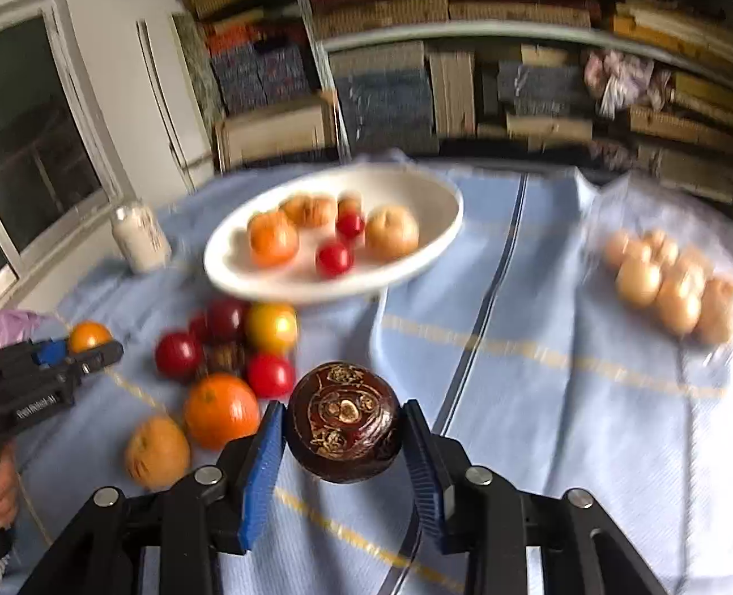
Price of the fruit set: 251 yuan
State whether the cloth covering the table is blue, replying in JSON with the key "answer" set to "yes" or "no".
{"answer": "yes"}
Is the dark brown scarred fruit @ x=342, y=424 less than 4 cm away from where the picture was taken? Return a boolean.
False
distance the point at x=430, y=80 and the dark brown scarred fruit @ x=342, y=424
Use cm.
142.0 cm.
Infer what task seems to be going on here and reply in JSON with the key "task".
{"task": "picking up fruit from the table, probably to place it on the plate"}
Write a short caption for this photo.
Robot grippers sorting fruit at a table
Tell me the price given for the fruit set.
The fruit set is priced at 251 yuan.
What's the extra depth of the point at x=430, y=80 beyond the point at x=546, y=308 in cm?
94.1 cm.
